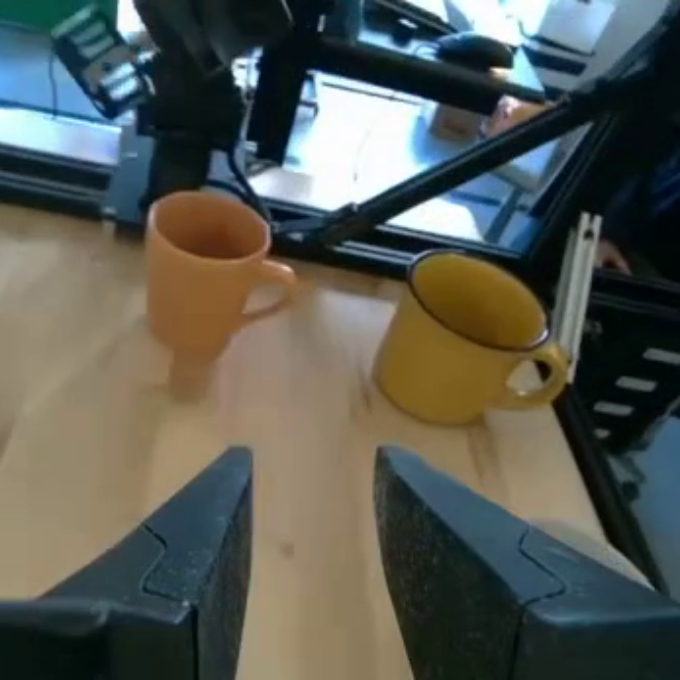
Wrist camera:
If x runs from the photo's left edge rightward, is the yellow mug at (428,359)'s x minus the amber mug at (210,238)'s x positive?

yes

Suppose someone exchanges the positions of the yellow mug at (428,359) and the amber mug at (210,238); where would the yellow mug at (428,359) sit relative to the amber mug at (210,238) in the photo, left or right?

left

